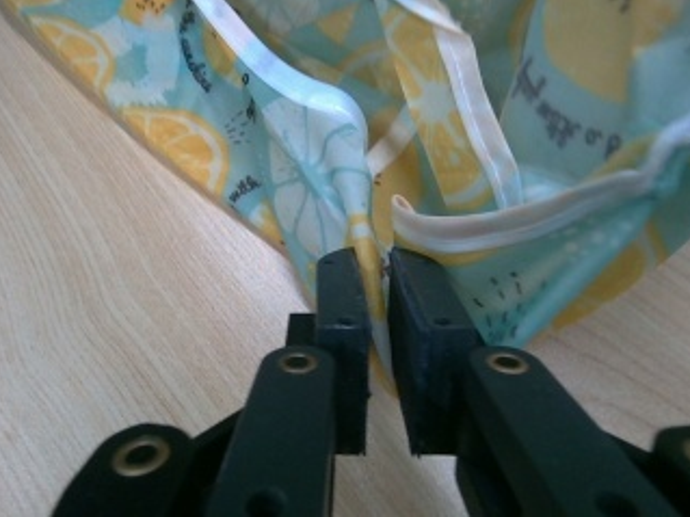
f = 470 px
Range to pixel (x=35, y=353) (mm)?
131 millimeters
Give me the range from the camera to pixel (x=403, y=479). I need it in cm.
11.3 centimeters
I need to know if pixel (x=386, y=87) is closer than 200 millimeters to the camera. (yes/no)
Yes
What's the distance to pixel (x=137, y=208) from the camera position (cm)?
15.2 centimeters
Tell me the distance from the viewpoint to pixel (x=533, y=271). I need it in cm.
8.8 centimeters
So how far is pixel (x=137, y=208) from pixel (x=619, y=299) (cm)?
14.8 centimeters
